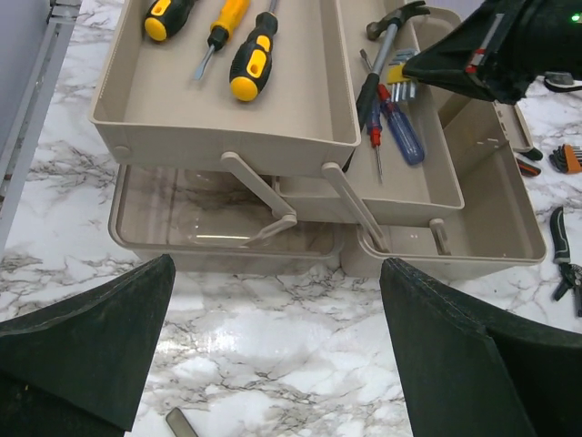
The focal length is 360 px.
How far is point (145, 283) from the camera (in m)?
0.122
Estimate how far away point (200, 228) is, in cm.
43.7
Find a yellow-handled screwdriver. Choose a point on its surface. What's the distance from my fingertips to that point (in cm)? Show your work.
Where the fingertips would meet: at (278, 267), depth ≈ 14.9 cm
Yellow-handled screwdriver: at (251, 66), depth ≈ 26.7 cm
Forward = object depth − fingertip depth = 26.7 − 14.9 = 11.8 cm
Right of the fingertips ≈ -2.5 cm
Down from the fingertips ≈ -13.7 cm
Total distance = √(forward² + right² + down²) = √(11.8² + (-2.5)² + (-13.7)²) = 18.3 cm
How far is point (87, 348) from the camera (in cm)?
8.8
